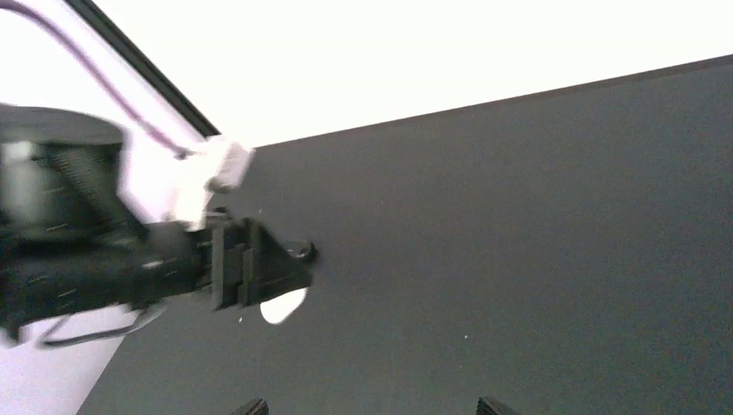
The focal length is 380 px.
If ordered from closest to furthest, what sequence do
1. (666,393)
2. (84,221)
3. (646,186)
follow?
(84,221) → (666,393) → (646,186)

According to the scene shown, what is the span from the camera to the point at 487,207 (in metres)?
0.481

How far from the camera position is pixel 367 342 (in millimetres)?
443

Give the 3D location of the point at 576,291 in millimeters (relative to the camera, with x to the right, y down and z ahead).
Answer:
(214, 83, 370)

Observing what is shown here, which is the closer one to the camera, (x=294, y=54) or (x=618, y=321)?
(x=618, y=321)

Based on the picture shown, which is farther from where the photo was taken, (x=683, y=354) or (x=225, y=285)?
(x=683, y=354)

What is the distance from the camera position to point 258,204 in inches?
29.22

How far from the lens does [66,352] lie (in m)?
0.668

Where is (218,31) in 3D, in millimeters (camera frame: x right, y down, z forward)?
(-264, -325, 681)

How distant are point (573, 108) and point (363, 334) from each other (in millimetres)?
417

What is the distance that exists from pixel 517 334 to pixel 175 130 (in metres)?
0.824

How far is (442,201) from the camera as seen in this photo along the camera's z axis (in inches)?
20.58

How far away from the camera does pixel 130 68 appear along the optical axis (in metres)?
0.781

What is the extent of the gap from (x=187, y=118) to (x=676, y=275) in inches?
36.45

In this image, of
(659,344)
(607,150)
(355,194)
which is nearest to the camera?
(659,344)

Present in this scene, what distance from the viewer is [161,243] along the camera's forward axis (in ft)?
0.837

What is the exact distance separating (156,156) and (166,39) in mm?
246

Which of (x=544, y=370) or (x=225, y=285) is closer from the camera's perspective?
(x=225, y=285)

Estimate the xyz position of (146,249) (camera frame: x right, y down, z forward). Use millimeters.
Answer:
(-143, 27, 246)

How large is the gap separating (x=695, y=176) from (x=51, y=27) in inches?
39.08

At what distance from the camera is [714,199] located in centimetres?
36.3

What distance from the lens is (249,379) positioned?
49.1 centimetres

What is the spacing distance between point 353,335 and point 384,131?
0.381 metres
